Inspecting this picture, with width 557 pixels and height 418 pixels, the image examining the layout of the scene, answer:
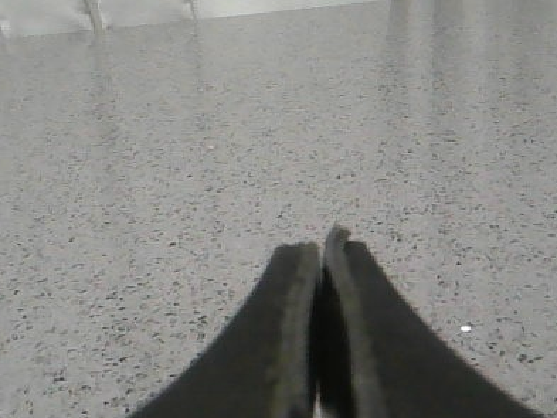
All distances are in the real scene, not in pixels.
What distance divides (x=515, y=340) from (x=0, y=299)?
0.194 meters

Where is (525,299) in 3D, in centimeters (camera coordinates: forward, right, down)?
(24.6, 8.7, 3.2)

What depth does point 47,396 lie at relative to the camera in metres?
0.236

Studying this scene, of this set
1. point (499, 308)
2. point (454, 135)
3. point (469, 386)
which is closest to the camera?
point (469, 386)

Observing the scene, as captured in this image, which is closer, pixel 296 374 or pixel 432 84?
pixel 296 374

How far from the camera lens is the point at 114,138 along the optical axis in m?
0.423

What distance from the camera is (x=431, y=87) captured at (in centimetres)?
43.6

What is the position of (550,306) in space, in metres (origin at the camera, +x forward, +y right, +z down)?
(0.241, 0.094, 0.033)

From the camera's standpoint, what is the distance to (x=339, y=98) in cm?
43.7

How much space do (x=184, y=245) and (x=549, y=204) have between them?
0.158 m

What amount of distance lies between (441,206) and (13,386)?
180mm

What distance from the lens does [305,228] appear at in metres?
0.304

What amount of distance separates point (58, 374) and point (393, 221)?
5.63 inches

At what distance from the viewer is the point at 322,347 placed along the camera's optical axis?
0.106 meters

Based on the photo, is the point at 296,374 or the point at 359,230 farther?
the point at 359,230

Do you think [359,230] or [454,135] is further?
[454,135]

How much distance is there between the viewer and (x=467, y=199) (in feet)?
1.018

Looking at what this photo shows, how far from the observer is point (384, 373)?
77 mm

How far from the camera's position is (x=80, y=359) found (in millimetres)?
249

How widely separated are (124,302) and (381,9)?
44.3 cm

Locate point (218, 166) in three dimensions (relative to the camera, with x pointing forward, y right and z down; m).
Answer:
(0.370, -0.032, -0.023)

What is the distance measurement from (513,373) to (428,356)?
0.150 meters

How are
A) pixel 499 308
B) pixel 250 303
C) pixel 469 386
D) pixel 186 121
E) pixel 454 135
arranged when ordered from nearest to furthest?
pixel 469 386 < pixel 250 303 < pixel 499 308 < pixel 454 135 < pixel 186 121
